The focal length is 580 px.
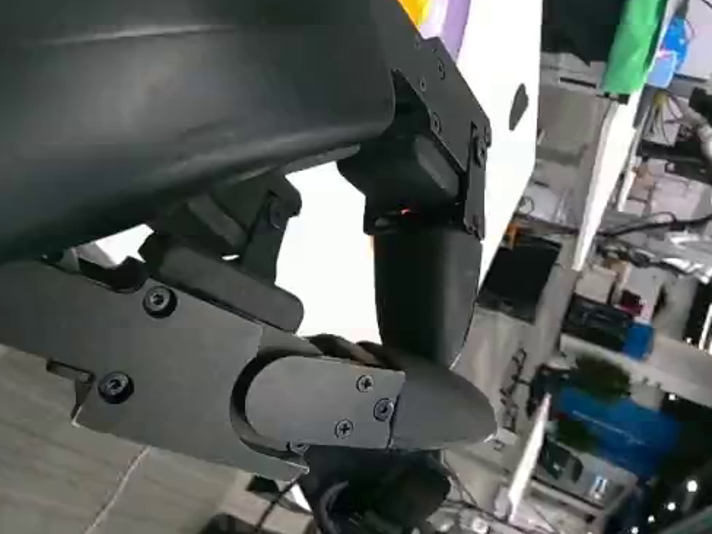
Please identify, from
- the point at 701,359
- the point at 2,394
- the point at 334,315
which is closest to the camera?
the point at 334,315

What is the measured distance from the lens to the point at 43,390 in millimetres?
1182

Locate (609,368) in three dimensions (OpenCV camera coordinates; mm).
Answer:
(2182, 878, 4772)

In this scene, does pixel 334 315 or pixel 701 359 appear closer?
pixel 334 315

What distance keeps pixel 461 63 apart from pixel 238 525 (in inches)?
69.48

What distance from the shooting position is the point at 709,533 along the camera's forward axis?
13.259 ft

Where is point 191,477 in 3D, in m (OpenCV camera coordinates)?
(-0.476, 0.618, 1.696)

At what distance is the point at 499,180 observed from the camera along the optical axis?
0.720 meters

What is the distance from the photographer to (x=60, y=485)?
1280 mm

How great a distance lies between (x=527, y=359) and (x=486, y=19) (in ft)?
13.899

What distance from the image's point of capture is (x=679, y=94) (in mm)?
2303

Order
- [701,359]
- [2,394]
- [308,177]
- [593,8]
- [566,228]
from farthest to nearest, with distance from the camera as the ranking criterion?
[701,359]
[566,228]
[2,394]
[593,8]
[308,177]

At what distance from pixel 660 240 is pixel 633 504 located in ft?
10.990

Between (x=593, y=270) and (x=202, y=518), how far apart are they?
4053 mm

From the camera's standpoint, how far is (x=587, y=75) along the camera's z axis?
3.293 feet

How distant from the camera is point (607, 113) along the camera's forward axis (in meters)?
1.078

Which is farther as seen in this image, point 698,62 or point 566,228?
point 566,228

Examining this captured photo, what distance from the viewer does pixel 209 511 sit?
1.830 m

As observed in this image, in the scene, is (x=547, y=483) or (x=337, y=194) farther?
(x=547, y=483)

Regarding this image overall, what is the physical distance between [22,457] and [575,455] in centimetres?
466.2

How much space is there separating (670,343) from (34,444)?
4.732 metres

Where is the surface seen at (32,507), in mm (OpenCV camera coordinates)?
(-671, 502, 1229)

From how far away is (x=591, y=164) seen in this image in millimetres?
1305
